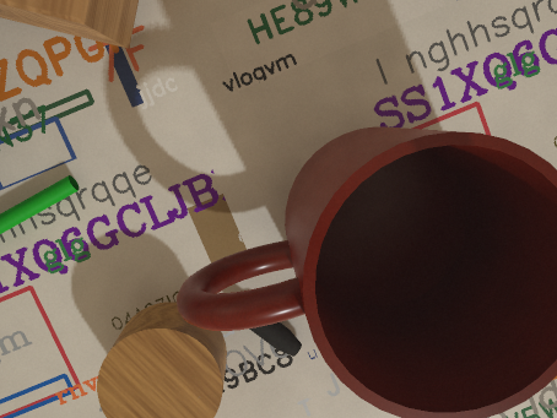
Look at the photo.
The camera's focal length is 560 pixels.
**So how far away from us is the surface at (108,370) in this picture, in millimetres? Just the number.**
194

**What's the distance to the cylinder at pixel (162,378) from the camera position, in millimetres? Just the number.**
195

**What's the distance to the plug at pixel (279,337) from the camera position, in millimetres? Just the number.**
214

